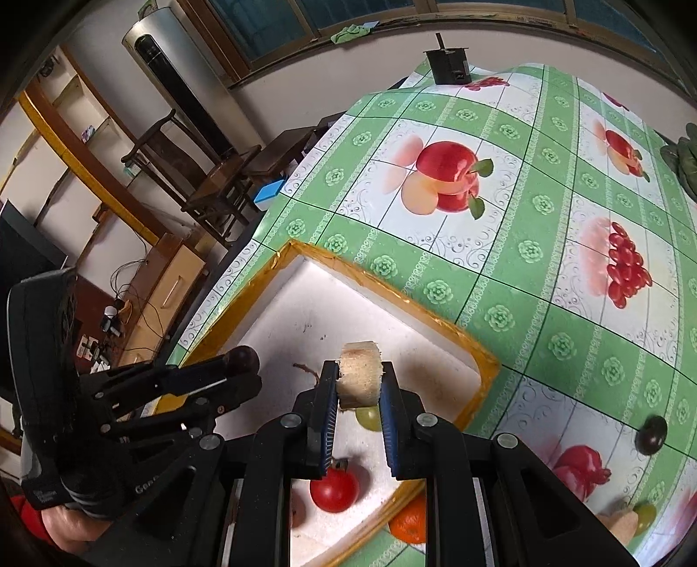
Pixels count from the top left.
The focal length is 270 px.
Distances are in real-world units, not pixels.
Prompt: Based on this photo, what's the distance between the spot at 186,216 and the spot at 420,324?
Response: About 205.0 centimetres, straight-line.

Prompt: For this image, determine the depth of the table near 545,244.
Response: It's 17.9 centimetres away.

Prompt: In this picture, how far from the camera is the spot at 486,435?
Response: 13.9 centimetres from the camera.

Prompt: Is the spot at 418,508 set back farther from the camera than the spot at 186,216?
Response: no

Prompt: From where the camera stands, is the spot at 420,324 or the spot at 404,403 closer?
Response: The spot at 404,403 is closest.

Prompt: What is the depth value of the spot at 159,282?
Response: It's roughly 128.6 centimetres from the lens.

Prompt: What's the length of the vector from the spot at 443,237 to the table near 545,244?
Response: That's roughly 9.0 centimetres.

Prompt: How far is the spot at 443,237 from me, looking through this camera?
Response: 20.9 centimetres or so.

